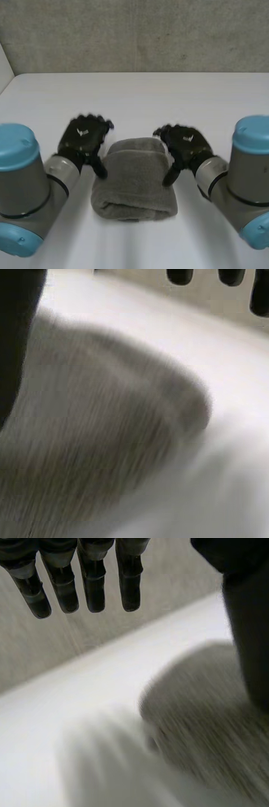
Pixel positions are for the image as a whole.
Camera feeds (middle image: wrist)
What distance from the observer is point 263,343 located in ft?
2.018

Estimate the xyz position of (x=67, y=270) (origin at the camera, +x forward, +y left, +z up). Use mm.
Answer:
(849, 172, 347)

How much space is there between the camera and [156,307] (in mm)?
702

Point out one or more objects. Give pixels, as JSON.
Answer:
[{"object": "towel", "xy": [75, 453]}]

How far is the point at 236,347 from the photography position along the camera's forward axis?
1.886 ft

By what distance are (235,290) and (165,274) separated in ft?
0.636

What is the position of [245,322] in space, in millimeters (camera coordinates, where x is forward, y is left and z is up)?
(677, -241, 178)

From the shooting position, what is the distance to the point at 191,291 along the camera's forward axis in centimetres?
74.8

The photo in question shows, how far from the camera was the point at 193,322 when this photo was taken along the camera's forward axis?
656mm

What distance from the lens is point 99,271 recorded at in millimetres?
912

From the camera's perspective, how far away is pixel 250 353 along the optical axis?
561 mm

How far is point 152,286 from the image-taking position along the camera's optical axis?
81.8cm
